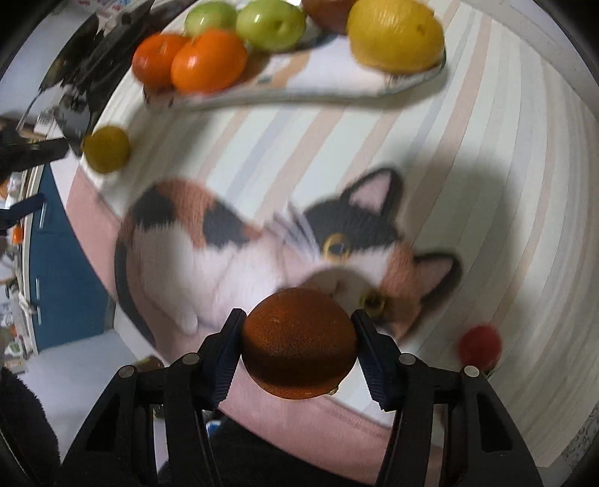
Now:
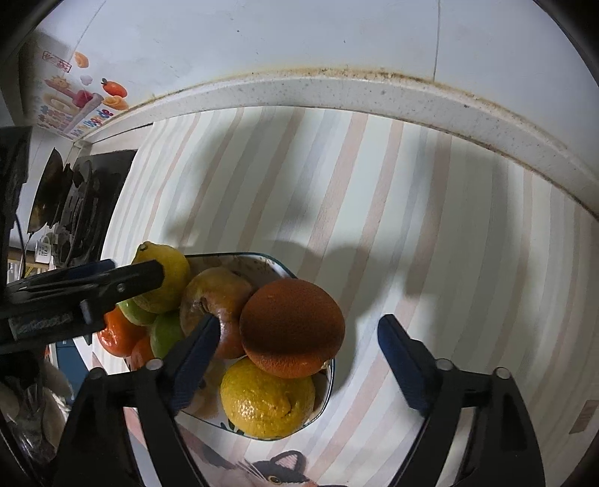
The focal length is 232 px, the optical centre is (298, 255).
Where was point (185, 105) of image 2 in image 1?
out of view
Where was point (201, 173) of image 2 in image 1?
out of view
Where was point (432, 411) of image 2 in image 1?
on the gripper
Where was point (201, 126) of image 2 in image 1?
out of view
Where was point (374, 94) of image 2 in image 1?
out of view
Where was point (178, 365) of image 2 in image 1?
on the gripper
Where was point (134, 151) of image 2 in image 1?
out of view
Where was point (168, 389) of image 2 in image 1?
on the gripper
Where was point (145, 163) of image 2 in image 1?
out of view
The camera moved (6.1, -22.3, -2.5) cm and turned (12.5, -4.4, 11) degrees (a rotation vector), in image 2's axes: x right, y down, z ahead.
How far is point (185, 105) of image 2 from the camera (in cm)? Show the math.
Same point in image 1: out of view, so can't triangulate
Depth ≈ 25.0 cm
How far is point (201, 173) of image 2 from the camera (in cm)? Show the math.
Same point in image 1: out of view, so can't triangulate
Depth ≈ 23.9 cm
